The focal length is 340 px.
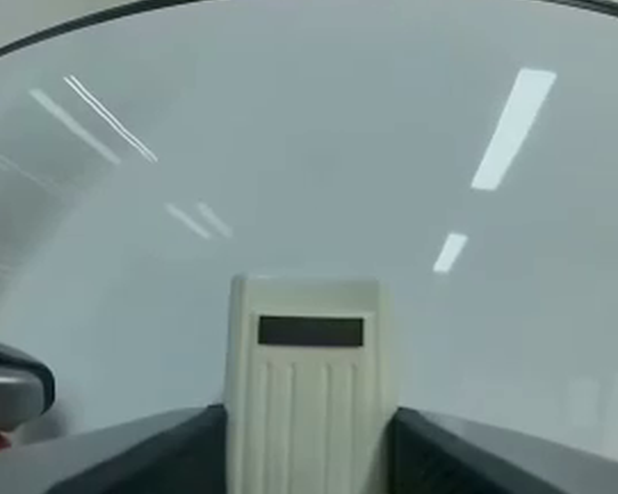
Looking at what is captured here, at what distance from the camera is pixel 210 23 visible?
274mm

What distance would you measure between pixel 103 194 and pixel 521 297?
27.5 cm

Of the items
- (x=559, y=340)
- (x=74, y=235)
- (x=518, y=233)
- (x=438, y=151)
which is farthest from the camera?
(x=74, y=235)

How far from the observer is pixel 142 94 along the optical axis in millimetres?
260

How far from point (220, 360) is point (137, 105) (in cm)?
21.7

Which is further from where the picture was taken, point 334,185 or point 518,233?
point 334,185

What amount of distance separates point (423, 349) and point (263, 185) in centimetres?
12.8

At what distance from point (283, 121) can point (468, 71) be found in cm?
12.9

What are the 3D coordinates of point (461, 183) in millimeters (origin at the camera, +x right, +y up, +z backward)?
(85, 35, -180)

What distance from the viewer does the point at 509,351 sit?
147 millimetres

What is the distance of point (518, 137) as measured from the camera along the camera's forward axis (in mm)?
182

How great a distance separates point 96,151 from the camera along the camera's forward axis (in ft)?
0.815

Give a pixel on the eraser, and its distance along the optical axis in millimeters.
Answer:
(306, 440), 93 millimeters

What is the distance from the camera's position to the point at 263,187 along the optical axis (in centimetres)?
20.3

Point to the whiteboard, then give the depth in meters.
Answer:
[489, 185], 0.176 meters

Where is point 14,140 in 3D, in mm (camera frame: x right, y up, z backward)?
(-312, 112, -289)

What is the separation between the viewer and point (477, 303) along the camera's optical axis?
0.158 m

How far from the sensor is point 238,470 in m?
0.091
